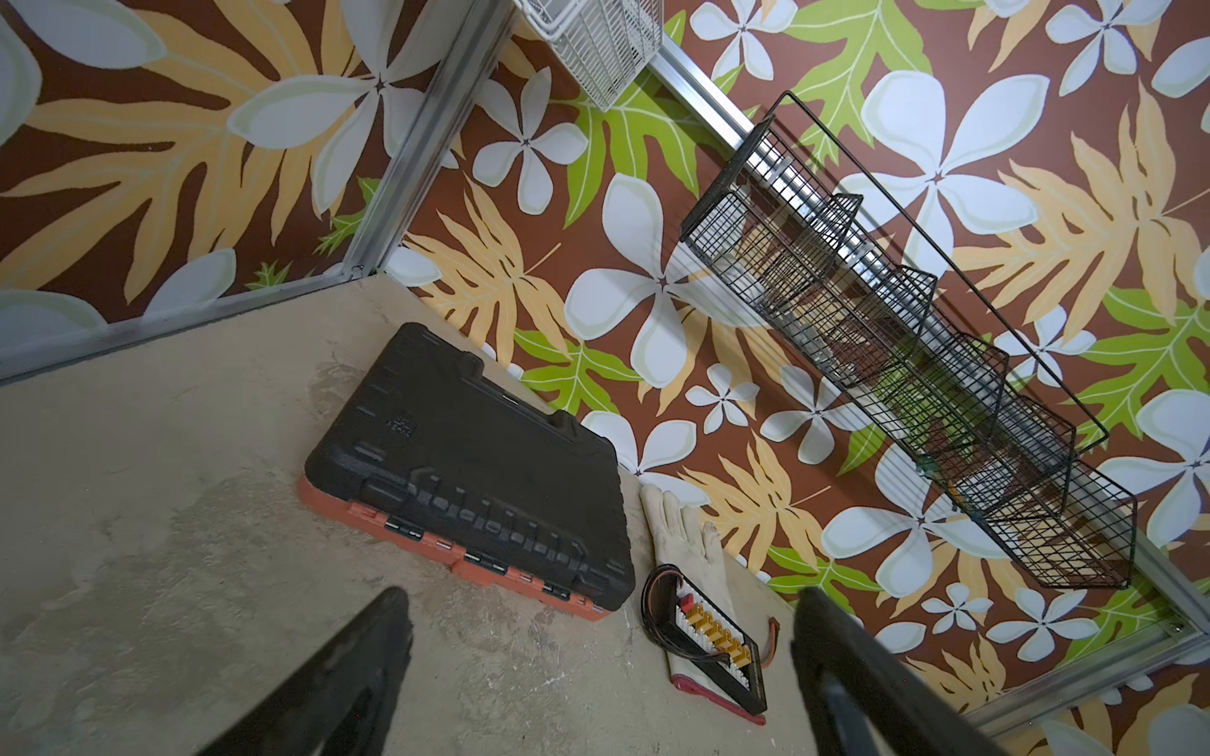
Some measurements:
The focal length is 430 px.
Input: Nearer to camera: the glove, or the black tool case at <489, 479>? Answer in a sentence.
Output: The black tool case is in front.
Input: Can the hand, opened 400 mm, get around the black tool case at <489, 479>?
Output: Yep.
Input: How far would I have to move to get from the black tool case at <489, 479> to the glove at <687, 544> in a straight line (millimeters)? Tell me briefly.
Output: About 310 mm.
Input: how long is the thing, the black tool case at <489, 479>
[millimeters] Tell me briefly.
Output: Roughly 255 mm at its longest.
